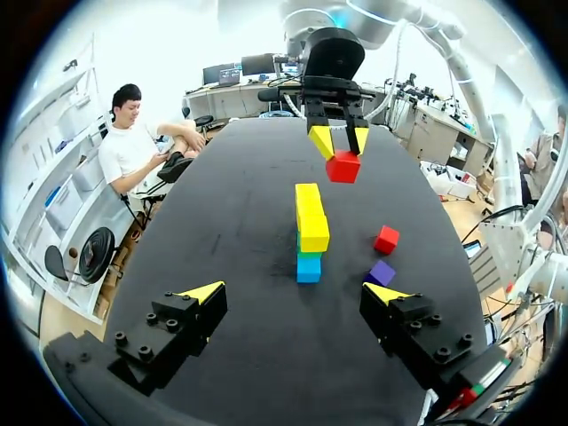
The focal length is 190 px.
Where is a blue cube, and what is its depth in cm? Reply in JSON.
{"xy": [308, 268], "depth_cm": 23.2}
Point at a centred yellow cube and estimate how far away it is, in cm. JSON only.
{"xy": [314, 234], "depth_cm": 19.7}
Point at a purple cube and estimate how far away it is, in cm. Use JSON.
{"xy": [382, 274], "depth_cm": 22.4}
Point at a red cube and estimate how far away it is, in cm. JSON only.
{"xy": [342, 168], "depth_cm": 20.0}
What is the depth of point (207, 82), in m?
2.314
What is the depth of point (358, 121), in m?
0.201
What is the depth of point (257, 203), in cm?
35.7
